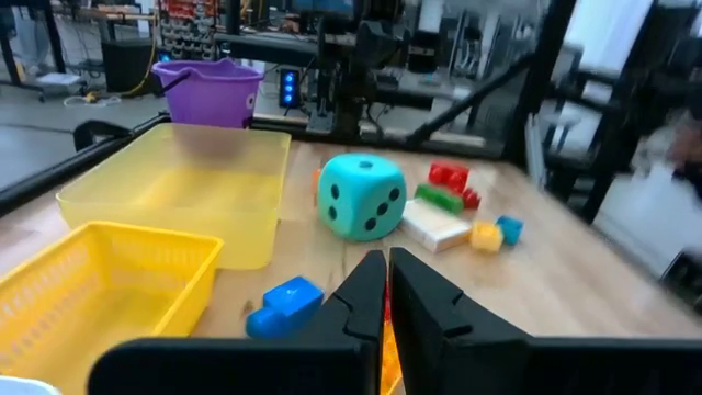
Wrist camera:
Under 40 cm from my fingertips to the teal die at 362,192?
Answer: yes
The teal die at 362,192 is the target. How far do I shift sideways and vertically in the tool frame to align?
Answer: left by 0.2 cm, down by 6.5 cm
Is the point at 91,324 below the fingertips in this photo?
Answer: yes
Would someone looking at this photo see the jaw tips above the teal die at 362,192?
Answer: no
